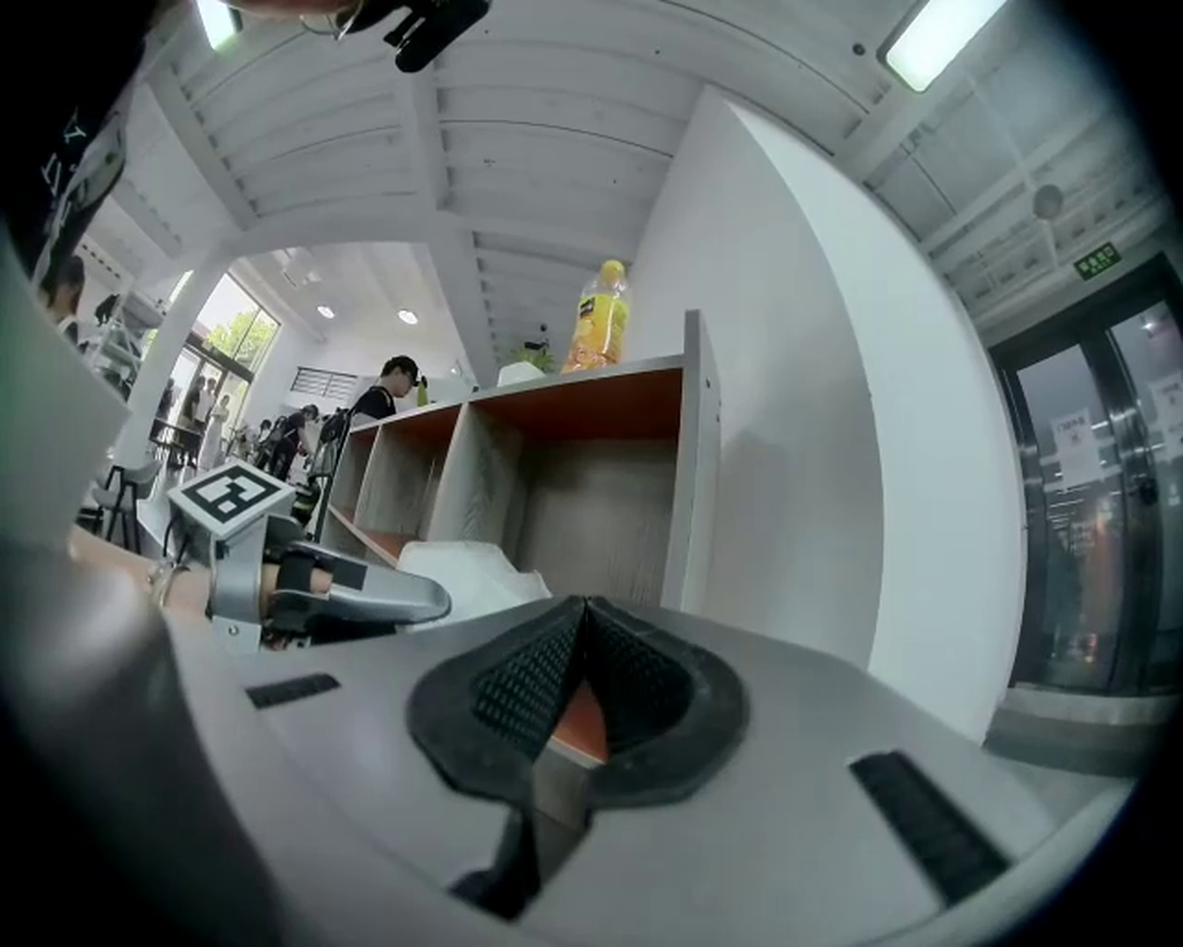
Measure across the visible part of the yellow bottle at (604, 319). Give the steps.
Physical span ~ 5.4 cm
Edges: (578, 313), (625, 325)
Span in the image = sqrt((625 - 578)**2 + (325 - 313)**2) = 49 px
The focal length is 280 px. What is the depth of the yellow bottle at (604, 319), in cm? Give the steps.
Distance from the camera = focal length * physical span / span in the image = 280 * 5.4 / 49 = 30.9 cm
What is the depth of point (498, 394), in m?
0.28
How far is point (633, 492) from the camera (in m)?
0.32
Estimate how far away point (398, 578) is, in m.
0.15
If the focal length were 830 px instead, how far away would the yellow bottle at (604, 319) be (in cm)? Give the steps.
Distance from the camera = focal length * physical span / span in the image = 830 * 5.4 / 49 = 91.5 cm
